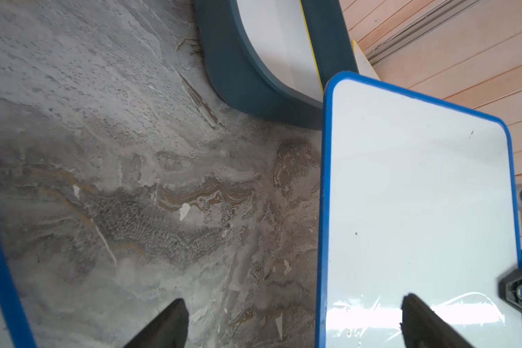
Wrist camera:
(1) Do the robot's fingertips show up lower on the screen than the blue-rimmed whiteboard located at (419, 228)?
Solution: Yes
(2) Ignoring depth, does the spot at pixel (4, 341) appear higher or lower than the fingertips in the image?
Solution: Lower
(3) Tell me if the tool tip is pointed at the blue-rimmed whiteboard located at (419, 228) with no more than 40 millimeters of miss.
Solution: No
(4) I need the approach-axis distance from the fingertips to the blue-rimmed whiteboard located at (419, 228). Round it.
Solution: 0.08 meters
